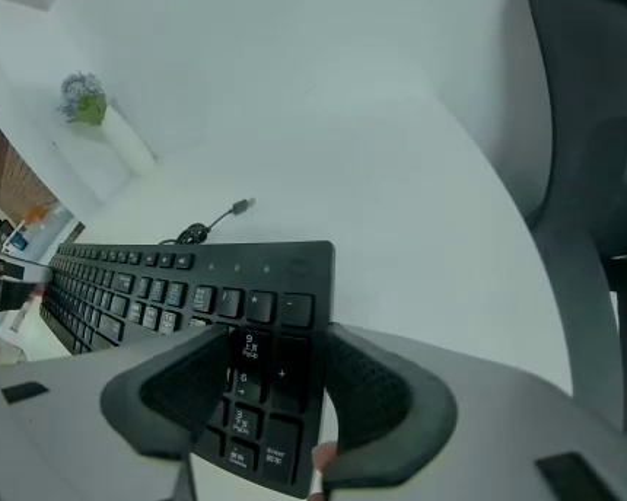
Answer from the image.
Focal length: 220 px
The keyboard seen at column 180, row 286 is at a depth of 12.2 centimeters.
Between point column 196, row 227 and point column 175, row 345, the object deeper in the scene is point column 196, row 227.
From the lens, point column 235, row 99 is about 36.6 centimeters away.
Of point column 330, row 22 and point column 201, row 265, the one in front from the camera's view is point column 201, row 265.
